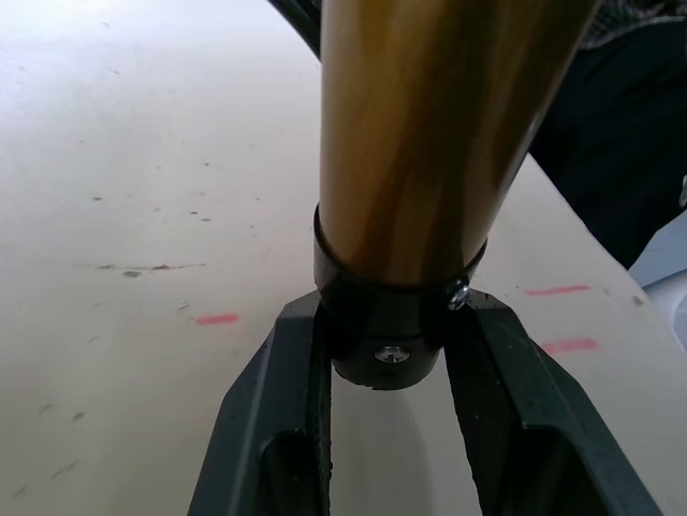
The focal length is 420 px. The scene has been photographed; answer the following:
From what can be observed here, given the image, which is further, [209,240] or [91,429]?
[209,240]

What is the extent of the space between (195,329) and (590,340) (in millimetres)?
113

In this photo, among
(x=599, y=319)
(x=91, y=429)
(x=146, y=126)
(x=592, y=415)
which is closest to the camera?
(x=592, y=415)

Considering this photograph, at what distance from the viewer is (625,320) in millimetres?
132

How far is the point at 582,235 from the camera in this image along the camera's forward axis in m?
0.159

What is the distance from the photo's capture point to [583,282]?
141 millimetres

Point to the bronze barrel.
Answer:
(429, 129)

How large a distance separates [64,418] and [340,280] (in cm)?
7.1

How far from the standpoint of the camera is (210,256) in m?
0.129

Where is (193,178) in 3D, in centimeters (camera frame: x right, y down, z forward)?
(-5.4, -2.8, 15.2)

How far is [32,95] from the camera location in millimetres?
175

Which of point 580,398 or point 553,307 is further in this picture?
point 553,307

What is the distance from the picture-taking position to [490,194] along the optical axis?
0.189 feet

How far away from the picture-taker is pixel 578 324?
12.9 cm

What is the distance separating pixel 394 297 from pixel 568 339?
0.082m

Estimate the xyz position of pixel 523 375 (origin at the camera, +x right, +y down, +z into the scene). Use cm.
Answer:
(2.7, 1.8, 6.4)

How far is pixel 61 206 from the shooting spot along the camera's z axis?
135 mm

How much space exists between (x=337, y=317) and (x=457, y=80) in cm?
4.7
